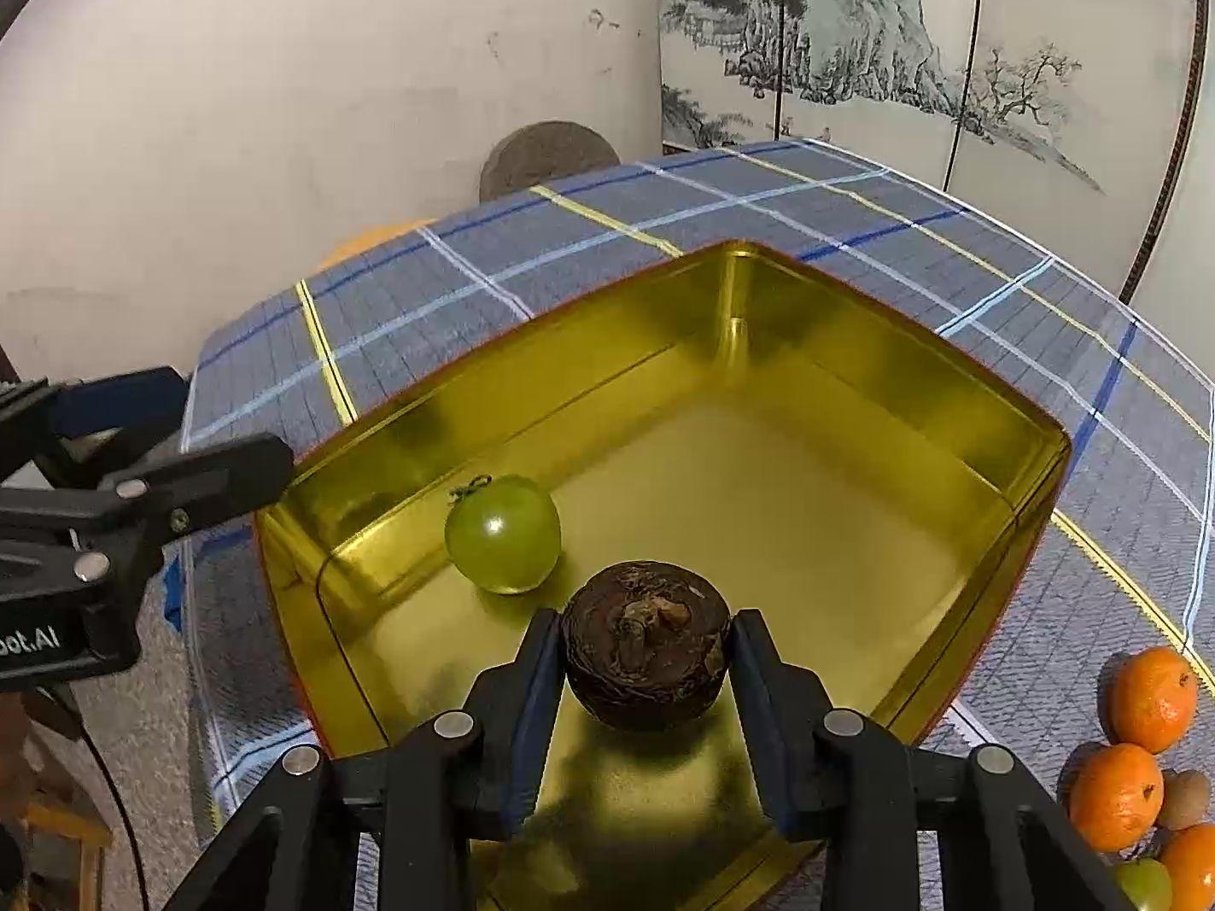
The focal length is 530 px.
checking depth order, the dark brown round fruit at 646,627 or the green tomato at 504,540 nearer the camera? the dark brown round fruit
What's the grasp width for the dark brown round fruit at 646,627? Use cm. 3.4cm
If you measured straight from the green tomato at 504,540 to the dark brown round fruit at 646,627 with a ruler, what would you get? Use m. 0.062m
